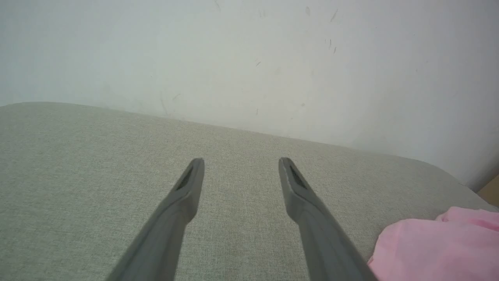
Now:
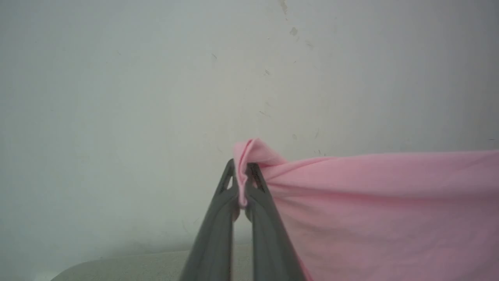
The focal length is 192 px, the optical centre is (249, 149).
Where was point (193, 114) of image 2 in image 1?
out of view
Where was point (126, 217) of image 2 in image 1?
[99, 78]
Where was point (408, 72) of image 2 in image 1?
out of view
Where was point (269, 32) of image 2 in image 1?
out of view
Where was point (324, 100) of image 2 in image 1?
out of view
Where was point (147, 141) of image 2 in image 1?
out of view
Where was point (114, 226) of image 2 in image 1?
[86, 87]
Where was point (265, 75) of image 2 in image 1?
out of view
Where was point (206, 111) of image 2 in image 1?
out of view
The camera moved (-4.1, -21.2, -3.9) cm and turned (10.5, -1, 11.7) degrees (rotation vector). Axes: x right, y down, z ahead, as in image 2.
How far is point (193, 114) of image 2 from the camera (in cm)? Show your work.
Match in image 1: out of view, so can't triangulate
Depth by eye ≈ 46.1 cm
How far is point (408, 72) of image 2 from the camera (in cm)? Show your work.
Match in image 1: out of view, so can't triangulate
Depth by eye ≈ 49.2 cm
